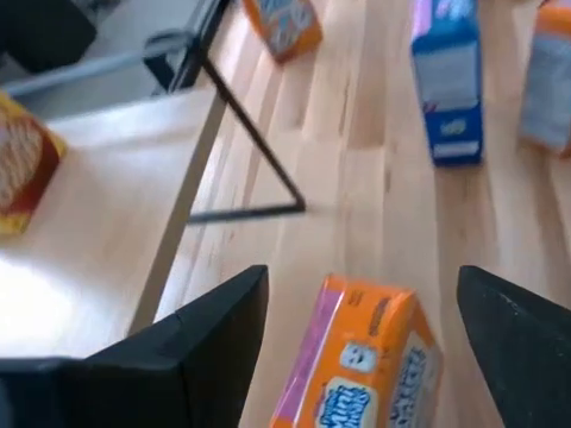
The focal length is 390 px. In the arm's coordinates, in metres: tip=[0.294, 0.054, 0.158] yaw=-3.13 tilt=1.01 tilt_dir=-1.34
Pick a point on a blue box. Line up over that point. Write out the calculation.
Blue box: at (445, 45)
Going straight down, the gripper lands at: (420, 362)
Error right in the image ≈ 0.046 m
Error up in the image ≈ 0.173 m
Image right, in the arm's axes = (cos(yaw), sin(yaw)) = (cos(-3.13), sin(-3.13)) = (-1.000, -0.012)
Image up, in the arm's axes = (-sin(yaw), cos(yaw)) = (0.012, -1.000)
Move = error right × image right + error up × image up = 0.046 × (-1.000, -0.012) + 0.173 × (0.012, -1.000) = (-0.044, -0.174) m
New position = tip + move = (0.294, 0.054) + (-0.044, -0.174) = (0.250, -0.120) m
Distance to move = √((-0.044)² + (-0.174)²) = 0.179 m
Lined up before moving (within 0.02 m)? 0.179 ≥ 0.02, so no
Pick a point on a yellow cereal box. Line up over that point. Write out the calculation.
Yellow cereal box: at (6, 152)
Going straight down, the gripper lands at: (420, 362)
Error right in the image ≈ -0.208 m
Error up in the image ≈ 0.112 m
Image right, in the arm's axes = (cos(yaw), sin(yaw)) = (cos(-3.13), sin(-3.13)) = (-1.000, -0.012)
Image up, in the arm's axes = (-sin(yaw), cos(yaw)) = (0.012, -1.000)
Move = error right × image right + error up × image up = -0.208 × (-1.000, -0.012) + 0.112 × (0.012, -1.000) = (0.209, -0.110) m
New position = tip + move = (0.294, 0.054) + (0.209, -0.110) = (0.503, -0.056) m
Distance to move = √(0.209² + (-0.110)²) = 0.236 m
Lined up before moving (within 0.02 m)? 0.236 ≥ 0.02, so no
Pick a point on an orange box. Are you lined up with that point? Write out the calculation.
Orange box: at (284, 18)
Going straight down, the gripper lands at: (420, 362)
Error right in the image ≈ -0.109 m
Error up in the image ≈ 0.414 m
Image right, in the arm's axes = (cos(yaw), sin(yaw)) = (cos(-3.13), sin(-3.13)) = (-1.000, -0.012)
Image up, in the arm's axes = (-sin(yaw), cos(yaw)) = (0.012, -1.000)
Move = error right × image right + error up × image up = -0.109 × (-1.000, -0.012) + 0.414 × (0.012, -1.000) = (0.114, -0.413) m
New position = tip + move = (0.294, 0.054) + (0.114, -0.413) = (0.408, -0.359) m
Distance to move = √(0.114² + (-0.413)²) = 0.428 m
Lined up (within 0.02 m)? 0.428 ≥ 0.02, so no
